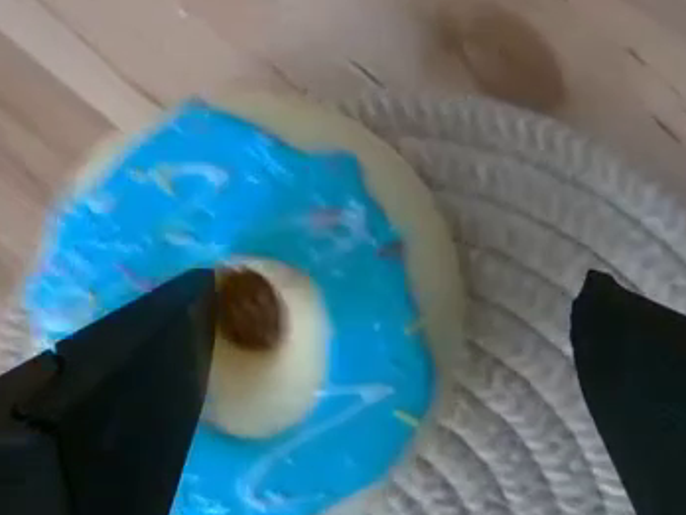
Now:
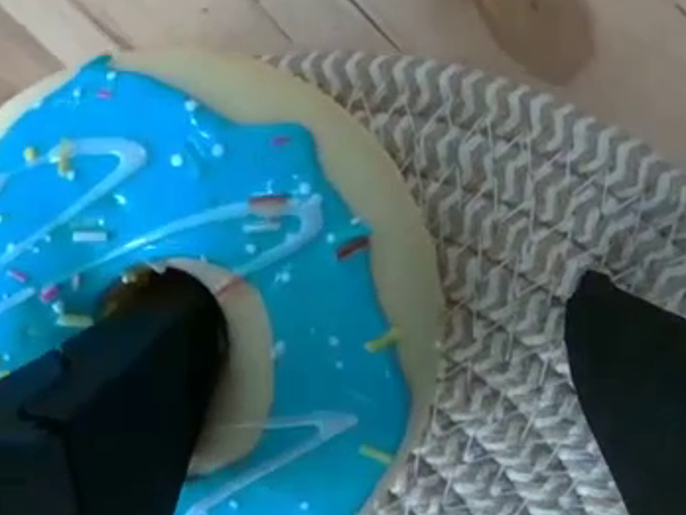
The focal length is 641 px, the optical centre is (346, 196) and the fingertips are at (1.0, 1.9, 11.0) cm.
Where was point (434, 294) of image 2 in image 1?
[457, 289]
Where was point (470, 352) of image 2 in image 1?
[489, 337]
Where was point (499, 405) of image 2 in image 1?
[516, 383]
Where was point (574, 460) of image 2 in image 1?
[580, 430]
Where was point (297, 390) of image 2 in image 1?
[346, 365]
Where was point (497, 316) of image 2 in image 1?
[511, 305]
